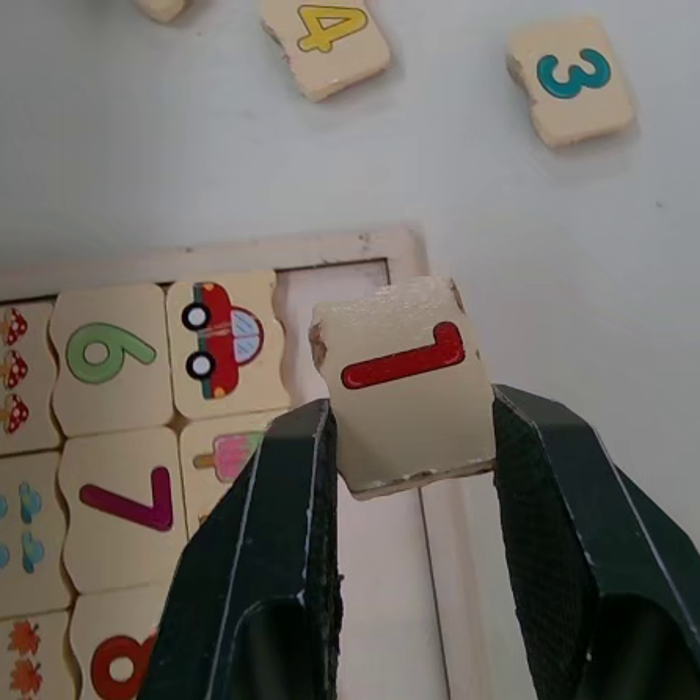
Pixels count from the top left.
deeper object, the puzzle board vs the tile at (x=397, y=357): puzzle board
